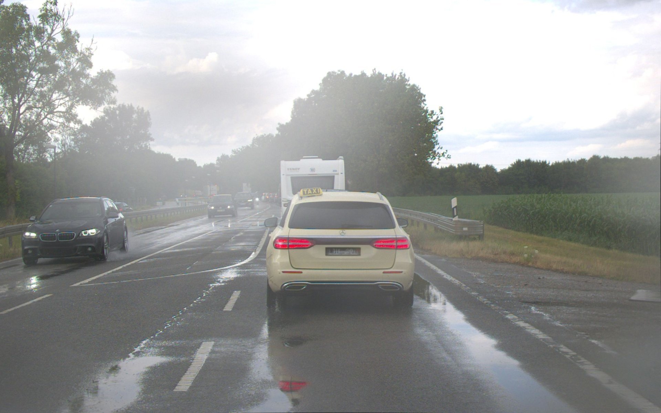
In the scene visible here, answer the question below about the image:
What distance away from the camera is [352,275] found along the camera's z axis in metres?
13.7

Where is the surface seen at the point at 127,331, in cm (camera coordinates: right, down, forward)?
(-214, 137, 1257)

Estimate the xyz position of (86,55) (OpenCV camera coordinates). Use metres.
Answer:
(-11.13, -6.74, 54.41)

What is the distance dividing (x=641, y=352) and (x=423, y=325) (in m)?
3.15

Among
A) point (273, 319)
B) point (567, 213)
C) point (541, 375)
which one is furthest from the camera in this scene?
point (567, 213)

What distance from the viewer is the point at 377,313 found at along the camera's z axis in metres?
13.8

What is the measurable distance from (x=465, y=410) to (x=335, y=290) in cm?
571

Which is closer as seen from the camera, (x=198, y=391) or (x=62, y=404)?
(x=62, y=404)

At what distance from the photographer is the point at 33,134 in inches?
2231

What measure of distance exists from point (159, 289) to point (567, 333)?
7.59 m

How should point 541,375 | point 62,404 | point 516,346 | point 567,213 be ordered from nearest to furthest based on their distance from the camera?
point 62,404 < point 541,375 < point 516,346 < point 567,213

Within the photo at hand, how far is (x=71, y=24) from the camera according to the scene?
57541 millimetres

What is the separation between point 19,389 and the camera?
28.9ft

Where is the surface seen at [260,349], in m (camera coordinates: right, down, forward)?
(-0.64, 1.37, 11.03)

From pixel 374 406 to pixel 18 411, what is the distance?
2.44 meters

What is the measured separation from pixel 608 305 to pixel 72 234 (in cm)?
1466

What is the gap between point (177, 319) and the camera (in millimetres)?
13525

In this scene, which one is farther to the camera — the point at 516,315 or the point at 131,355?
the point at 516,315

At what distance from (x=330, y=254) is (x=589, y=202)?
35.2m

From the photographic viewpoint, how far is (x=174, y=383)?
9.02 m

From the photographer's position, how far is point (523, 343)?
11.3m

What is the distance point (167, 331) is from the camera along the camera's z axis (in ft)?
40.9
